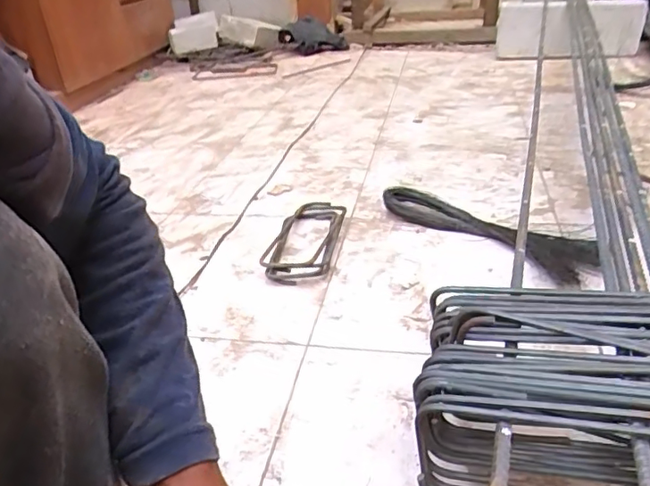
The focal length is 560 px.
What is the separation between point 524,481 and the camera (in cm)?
47.4

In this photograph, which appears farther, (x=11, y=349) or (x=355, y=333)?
(x=355, y=333)

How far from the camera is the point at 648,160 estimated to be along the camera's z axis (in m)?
1.330

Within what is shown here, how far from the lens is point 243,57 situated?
2804 mm

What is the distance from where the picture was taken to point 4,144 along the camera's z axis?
0.685ft

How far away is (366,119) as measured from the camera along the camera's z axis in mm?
1748

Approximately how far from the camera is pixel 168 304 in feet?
1.055

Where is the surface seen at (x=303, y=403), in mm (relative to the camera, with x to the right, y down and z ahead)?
(-28, 205, 709)

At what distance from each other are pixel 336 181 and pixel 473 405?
941mm

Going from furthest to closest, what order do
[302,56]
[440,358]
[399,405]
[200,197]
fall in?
[302,56]
[200,197]
[399,405]
[440,358]

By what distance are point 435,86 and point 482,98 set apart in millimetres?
246

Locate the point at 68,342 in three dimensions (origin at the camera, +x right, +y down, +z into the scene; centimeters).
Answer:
(-10.0, 3.9, 21.8)

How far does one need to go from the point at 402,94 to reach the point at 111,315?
5.997ft

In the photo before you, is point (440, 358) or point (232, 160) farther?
point (232, 160)

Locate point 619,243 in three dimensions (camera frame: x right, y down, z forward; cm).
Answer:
(33.8, 0.0, 64.2)

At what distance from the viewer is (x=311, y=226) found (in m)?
1.149

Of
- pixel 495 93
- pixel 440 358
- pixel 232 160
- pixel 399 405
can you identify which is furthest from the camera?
pixel 495 93

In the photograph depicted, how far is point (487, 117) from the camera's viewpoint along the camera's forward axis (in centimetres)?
168.6

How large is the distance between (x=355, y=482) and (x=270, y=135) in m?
1.314

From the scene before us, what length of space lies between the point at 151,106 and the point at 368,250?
1611 millimetres

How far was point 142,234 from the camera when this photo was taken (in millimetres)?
331

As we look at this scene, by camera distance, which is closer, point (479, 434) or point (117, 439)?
point (117, 439)

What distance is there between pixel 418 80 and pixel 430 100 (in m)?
0.299
